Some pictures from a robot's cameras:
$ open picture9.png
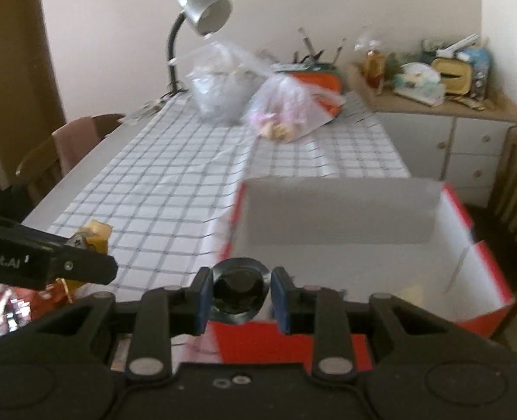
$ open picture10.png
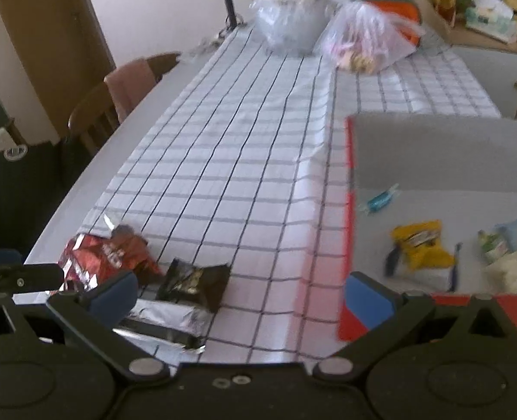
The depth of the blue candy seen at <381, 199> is 36.1 centimeters.
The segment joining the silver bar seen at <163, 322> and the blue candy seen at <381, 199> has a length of 27.6 centimeters.
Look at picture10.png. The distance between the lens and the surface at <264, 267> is 34.4 centimeters.
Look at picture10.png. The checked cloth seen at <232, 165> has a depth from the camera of 47.7 centimeters.
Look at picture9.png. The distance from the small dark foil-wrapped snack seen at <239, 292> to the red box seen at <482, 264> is 27.6 centimeters.
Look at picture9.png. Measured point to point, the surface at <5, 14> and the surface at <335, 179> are 269.1 centimeters apart.
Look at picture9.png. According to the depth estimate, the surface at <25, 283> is 10.8 centimeters from the camera.
